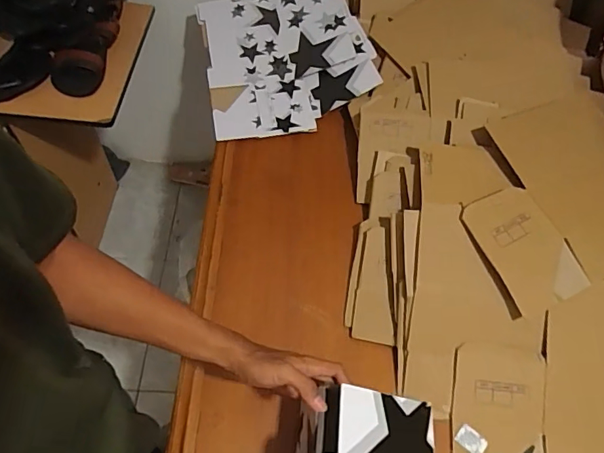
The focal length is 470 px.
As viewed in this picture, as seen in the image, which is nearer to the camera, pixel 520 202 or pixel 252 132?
pixel 520 202

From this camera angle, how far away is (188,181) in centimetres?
174.3

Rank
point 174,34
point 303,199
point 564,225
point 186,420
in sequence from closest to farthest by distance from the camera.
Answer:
point 186,420, point 564,225, point 303,199, point 174,34

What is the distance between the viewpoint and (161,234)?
5.716 feet

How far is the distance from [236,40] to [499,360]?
0.865 meters

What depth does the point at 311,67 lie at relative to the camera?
103.1cm

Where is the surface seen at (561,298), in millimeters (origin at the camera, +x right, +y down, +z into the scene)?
(401, 109, 739)

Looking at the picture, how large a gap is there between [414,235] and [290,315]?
0.788 feet

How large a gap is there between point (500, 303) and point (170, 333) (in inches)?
19.65

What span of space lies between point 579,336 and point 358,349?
13.35 inches

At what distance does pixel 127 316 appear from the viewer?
49.6 cm

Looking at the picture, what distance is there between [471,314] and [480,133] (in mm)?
348

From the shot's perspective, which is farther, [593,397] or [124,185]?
[124,185]

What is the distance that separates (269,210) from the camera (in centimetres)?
88.1

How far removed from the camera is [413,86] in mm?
951

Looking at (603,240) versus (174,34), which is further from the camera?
(174,34)

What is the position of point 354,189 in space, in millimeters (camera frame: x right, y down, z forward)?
(102, -73, 910)

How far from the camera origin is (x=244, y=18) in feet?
3.746

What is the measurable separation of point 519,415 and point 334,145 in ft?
1.833

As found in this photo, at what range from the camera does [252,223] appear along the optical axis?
86.0 cm

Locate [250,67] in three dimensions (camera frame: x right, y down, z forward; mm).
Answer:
(-117, -367, 1057)

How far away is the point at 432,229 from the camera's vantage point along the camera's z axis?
763mm

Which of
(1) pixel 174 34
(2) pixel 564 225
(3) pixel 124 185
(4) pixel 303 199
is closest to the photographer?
(2) pixel 564 225
